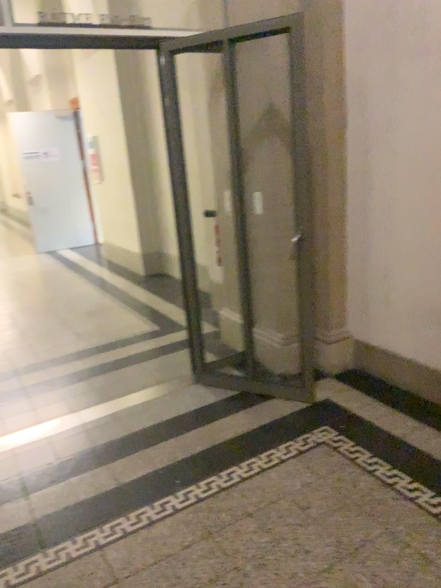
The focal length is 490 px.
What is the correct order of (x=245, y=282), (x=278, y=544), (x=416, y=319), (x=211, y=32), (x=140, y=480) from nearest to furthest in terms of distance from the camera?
(x=278, y=544)
(x=140, y=480)
(x=211, y=32)
(x=416, y=319)
(x=245, y=282)

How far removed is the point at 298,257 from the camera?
118 inches

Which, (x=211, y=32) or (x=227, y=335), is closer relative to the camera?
(x=211, y=32)

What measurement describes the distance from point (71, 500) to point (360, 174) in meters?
2.37

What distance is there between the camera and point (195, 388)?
3279mm

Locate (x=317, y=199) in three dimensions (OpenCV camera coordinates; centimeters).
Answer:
(61, -55, 308)

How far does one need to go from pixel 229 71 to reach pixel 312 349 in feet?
5.95

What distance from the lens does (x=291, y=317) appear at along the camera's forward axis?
3266 millimetres

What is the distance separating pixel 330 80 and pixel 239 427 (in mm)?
2066

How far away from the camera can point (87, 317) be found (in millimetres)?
4859

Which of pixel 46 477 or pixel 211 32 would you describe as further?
pixel 211 32

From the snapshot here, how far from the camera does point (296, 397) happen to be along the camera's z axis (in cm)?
305

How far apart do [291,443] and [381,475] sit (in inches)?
19.0

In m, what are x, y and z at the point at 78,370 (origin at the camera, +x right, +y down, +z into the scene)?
(-1.06, 0.62, 3.71)

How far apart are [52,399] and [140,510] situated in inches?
52.8

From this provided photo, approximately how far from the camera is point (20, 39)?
2547 mm

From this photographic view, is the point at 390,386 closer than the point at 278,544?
No

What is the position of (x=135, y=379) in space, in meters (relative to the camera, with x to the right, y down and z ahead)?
(-0.59, 0.65, 3.49)

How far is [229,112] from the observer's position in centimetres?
314

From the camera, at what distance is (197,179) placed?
471 cm

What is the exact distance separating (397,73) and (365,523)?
7.23ft

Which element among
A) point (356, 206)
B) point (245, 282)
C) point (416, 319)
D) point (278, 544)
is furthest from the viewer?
point (245, 282)

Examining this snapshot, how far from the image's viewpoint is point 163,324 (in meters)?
4.53
